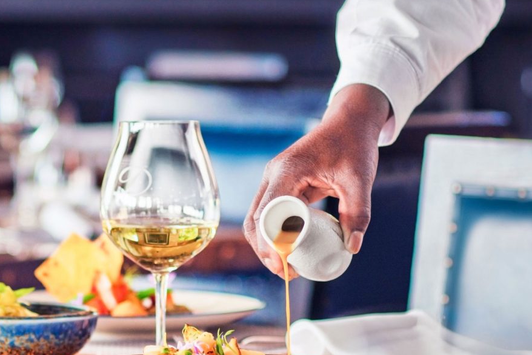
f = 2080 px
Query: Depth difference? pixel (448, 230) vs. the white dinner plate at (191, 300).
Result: 0.34 m.
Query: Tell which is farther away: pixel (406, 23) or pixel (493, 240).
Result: Pixel (493, 240).
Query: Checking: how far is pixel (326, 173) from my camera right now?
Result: 1.89 m.
